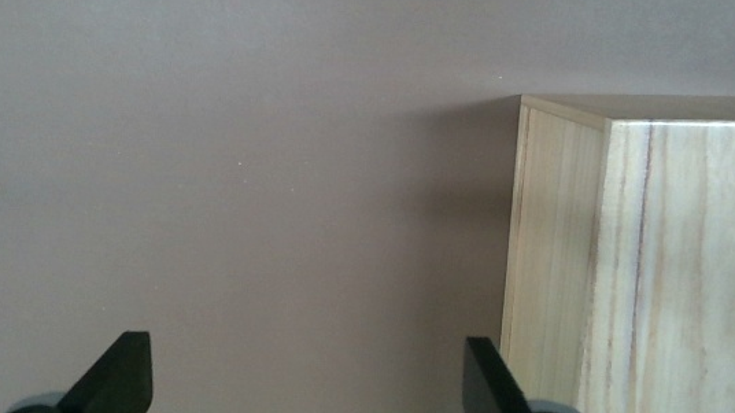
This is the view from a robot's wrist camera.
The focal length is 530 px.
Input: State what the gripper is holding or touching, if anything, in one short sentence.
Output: The gripper doesn't appear to be holding anything.
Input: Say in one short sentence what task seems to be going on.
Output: The task isn't clear, but the open gripper is near a pale wooden box-like object and may be moving toward or past it.
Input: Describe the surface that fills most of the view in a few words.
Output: A plain, smooth grey-brown surface
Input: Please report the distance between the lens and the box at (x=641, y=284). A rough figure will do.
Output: 39 cm.
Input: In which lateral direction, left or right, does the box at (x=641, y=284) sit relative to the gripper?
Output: Right.
